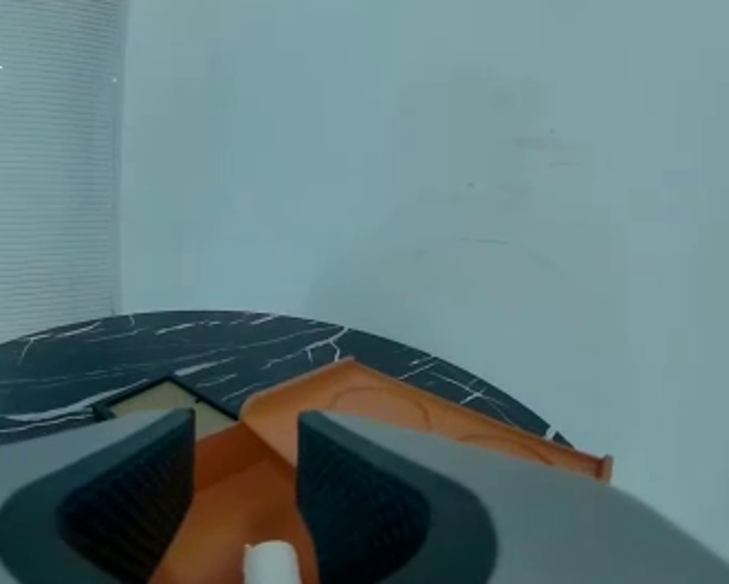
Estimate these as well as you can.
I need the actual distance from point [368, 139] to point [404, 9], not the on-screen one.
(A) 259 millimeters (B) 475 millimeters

A

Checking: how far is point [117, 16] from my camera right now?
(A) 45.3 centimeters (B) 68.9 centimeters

B

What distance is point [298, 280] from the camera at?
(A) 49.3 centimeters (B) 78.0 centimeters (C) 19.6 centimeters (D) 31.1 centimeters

B

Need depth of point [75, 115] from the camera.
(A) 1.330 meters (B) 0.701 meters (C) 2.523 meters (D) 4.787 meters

B

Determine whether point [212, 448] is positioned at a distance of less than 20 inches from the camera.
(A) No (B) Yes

B

